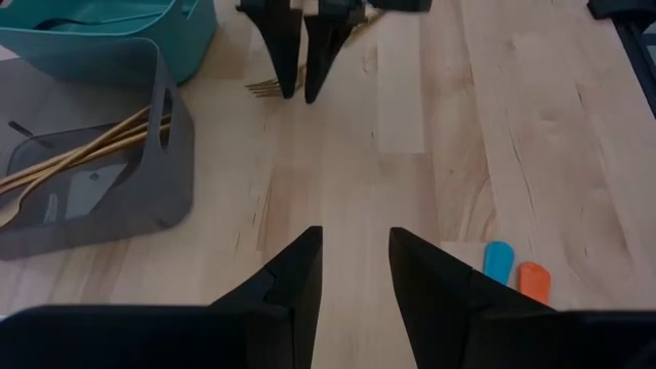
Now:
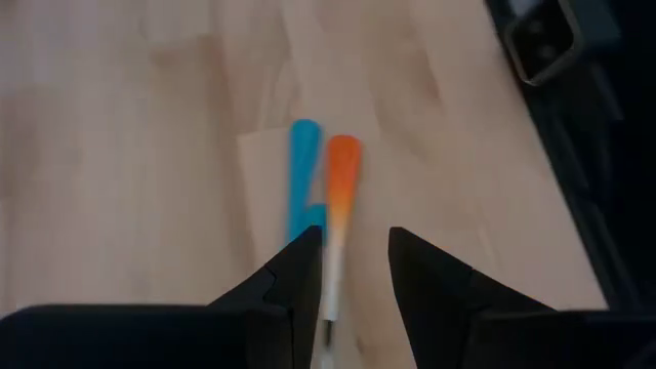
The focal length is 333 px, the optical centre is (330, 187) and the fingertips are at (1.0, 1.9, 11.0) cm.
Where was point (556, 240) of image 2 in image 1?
out of view
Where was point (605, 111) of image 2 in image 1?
out of view
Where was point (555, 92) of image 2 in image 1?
out of view
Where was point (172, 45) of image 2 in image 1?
[394, 155]
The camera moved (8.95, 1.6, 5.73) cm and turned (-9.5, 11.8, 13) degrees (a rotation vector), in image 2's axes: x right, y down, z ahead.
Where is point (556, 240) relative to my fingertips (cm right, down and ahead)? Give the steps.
Same point in image 1: out of view, so can't triangulate
Estimated depth ~ 19.7 cm
Right of the camera = (x - centre x) * depth / focal length = (556 - 330) * 19.7 / 333 = 13.4 cm
Down from the camera = (y - centre y) * depth / focal length = (240 - 187) * 19.7 / 333 = 3.1 cm
From the fingertips = (right, down, depth) - fingertips = (13.4, 3.1, 19.7) - (1.0, 1.9, 11.0) = (12.4, 1.2, 8.7) cm
Between the fingers? no
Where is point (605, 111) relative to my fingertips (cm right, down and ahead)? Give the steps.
Same point in image 1: out of view, so can't triangulate
Estimated depth ~ 19.3 cm
Right of the camera ~ 16.2 cm
Down from the camera ~ -4.5 cm
From the fingertips = (right, down, depth) - fingertips = (16.2, -4.5, 19.3) - (1.0, 1.9, 11.0) = (15.2, -6.4, 8.3) cm
Between the fingers? no
